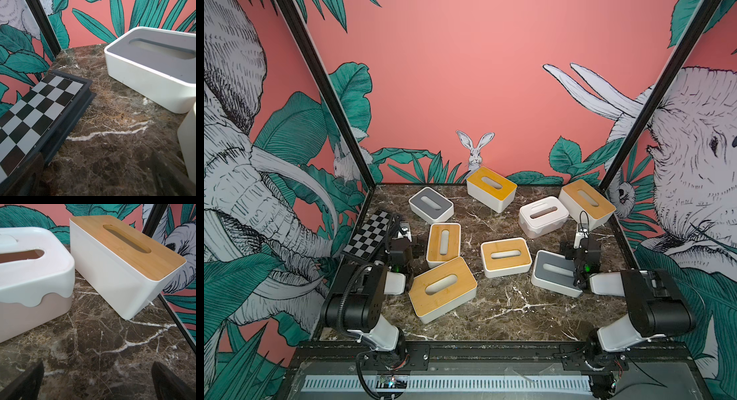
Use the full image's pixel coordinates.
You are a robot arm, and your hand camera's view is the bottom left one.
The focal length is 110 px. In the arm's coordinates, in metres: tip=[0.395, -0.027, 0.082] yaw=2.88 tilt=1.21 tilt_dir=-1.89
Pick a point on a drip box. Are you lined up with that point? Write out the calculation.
Drip box: pixel (6, 274)
Where the gripper would land if lowered straight down: (89, 382)
Error right in the picture: about -0.102 m
Error up in the picture: about 0.072 m
Picture right, in the arm's axes = (cos(yaw), sin(yaw)) = (cos(2.88), sin(2.88)) = (-0.966, 0.259)
Picture up, in the arm's axes = (-sin(yaw), cos(yaw)) = (-0.259, -0.966)
Move = error right * picture right + error up * picture up = -0.102 * (-0.966, 0.259) + 0.072 * (-0.259, -0.966) = (0.080, -0.096) m
Target = tip + move = (0.395, -0.027) + (0.080, -0.096) = (0.475, -0.123) m
Length of the move = sqrt(0.080^2 + (-0.096)^2) = 0.125 m
Lined up (within 0.02 m)? 0.125 >= 0.02, so no
